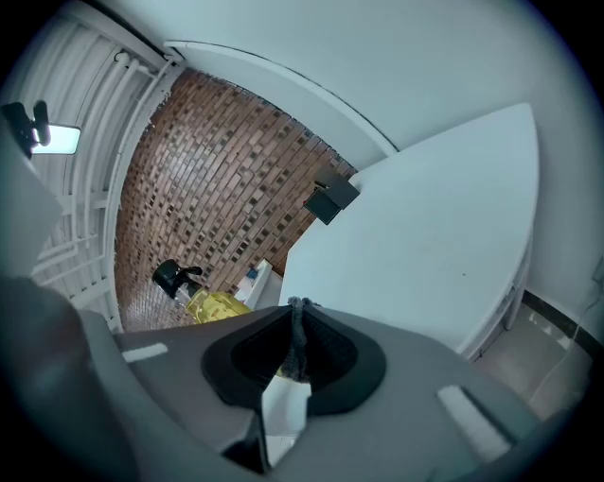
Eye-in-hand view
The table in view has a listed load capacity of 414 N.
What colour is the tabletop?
The tabletop is white.
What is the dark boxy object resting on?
The dark boxy object is on the table.
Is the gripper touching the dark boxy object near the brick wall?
No, the gripper is not touching the dark boxy object.
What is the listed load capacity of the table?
The table's listed load capacity is 414 N.
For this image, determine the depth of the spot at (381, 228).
0.226 metres
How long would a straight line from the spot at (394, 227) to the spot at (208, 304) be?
0.259 metres
